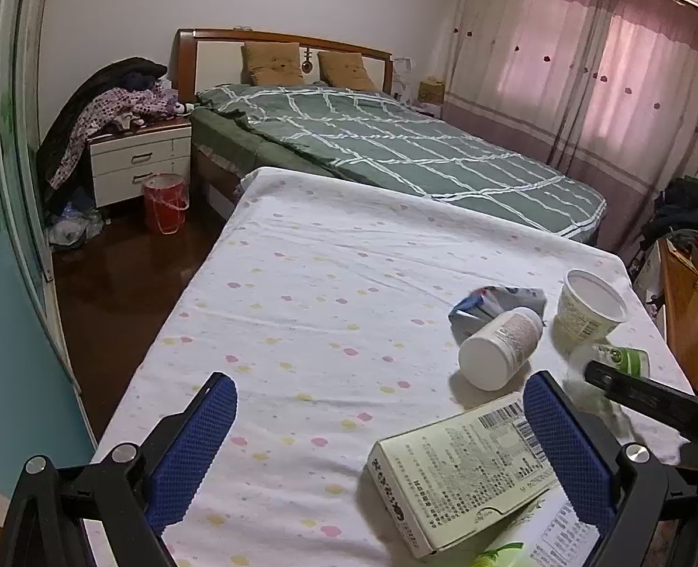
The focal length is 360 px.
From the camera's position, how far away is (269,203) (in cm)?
45.8

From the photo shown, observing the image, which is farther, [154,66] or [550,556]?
[154,66]

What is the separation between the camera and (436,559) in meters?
0.15

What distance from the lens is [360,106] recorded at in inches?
89.46

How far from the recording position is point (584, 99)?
2.24 metres

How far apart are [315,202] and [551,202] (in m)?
1.36

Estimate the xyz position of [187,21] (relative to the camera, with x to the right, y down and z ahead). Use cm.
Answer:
(-101.2, -157.0, 158.7)

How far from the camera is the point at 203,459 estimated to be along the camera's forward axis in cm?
8.2

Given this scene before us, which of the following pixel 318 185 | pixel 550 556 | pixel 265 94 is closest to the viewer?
pixel 550 556

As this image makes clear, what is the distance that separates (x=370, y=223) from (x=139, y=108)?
166.6 cm

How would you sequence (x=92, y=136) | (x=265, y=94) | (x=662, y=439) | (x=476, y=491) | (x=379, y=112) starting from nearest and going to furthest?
1. (x=476, y=491)
2. (x=662, y=439)
3. (x=92, y=136)
4. (x=265, y=94)
5. (x=379, y=112)

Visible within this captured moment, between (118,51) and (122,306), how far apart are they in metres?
1.47

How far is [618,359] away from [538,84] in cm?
323.9

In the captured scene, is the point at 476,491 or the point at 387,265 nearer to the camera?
the point at 476,491

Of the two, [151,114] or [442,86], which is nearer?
[151,114]

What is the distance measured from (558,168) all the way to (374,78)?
5.808ft

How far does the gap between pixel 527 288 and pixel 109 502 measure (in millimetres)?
412

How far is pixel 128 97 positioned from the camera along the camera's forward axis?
1377 millimetres

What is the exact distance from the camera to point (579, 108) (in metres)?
2.31

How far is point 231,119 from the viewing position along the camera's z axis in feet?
5.38

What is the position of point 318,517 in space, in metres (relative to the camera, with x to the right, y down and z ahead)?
(-0.019, 0.131, 0.171)

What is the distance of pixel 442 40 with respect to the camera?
295.8 cm

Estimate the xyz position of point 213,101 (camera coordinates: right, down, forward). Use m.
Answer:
(-0.793, -1.033, 1.772)
